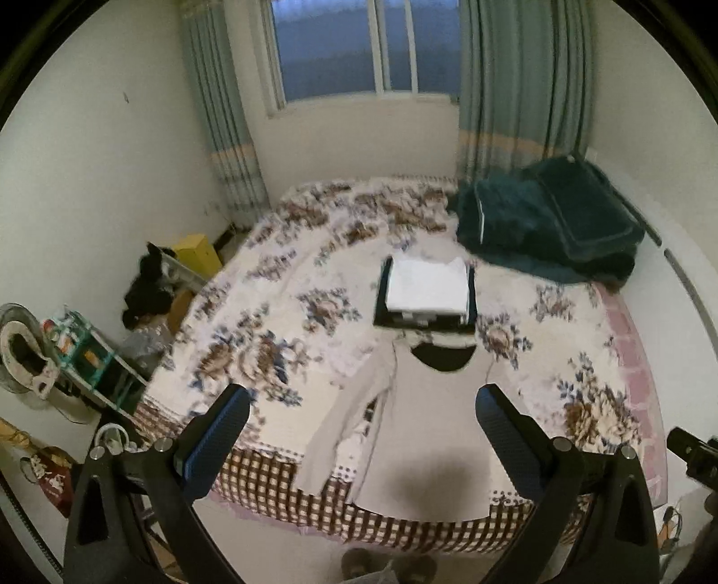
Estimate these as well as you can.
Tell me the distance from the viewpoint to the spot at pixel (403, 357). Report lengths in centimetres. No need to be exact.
73 centimetres
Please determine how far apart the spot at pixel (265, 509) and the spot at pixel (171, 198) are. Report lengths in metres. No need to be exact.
1.95 metres
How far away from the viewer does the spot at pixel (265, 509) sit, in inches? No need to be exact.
20 inches
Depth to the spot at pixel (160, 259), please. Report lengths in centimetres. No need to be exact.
124 centimetres
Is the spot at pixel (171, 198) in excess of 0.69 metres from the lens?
yes
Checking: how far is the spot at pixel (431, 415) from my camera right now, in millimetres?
603 millimetres
